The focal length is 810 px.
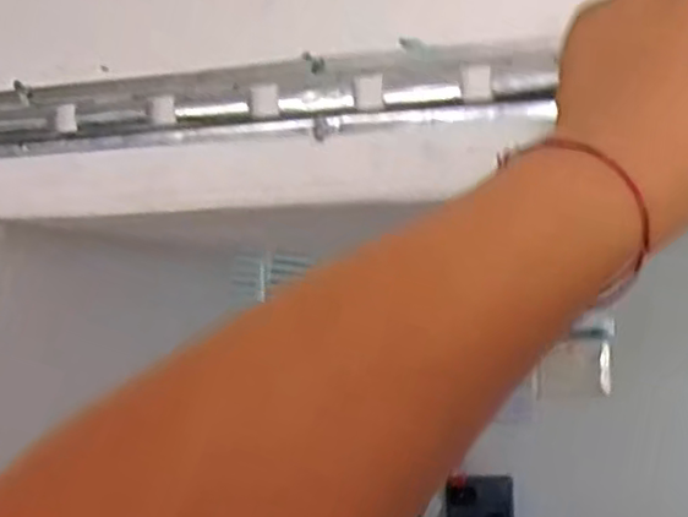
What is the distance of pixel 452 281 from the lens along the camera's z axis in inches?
8.31

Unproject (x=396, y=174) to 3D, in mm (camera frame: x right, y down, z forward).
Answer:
(25, -39, 378)

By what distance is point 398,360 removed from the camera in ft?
0.677

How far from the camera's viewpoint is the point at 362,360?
20.6 centimetres

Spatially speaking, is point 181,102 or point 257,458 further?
point 181,102

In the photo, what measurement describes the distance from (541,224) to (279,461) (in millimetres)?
91

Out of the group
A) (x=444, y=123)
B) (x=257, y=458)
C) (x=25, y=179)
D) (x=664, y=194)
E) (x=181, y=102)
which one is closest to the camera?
(x=257, y=458)

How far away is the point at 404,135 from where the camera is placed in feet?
1.227

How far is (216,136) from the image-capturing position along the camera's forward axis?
39.9cm

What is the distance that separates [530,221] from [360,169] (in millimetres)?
175

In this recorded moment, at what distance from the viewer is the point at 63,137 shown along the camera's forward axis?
0.424 metres

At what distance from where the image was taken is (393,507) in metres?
0.220

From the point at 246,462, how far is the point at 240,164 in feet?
0.710

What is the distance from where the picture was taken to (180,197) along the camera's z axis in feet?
1.333

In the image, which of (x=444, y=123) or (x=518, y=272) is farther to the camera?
(x=444, y=123)

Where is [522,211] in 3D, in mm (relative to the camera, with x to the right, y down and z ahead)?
(50, -13, 223)

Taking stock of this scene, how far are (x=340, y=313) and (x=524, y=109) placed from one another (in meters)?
0.184

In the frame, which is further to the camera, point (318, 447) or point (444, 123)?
point (444, 123)

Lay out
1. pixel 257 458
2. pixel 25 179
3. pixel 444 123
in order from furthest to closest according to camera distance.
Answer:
pixel 25 179 → pixel 444 123 → pixel 257 458

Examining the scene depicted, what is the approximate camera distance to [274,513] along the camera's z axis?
200 mm

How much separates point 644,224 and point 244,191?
8.58 inches

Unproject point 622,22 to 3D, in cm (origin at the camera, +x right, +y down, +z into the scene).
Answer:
(9.9, -8.4, 27.8)

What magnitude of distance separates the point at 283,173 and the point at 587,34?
161 millimetres
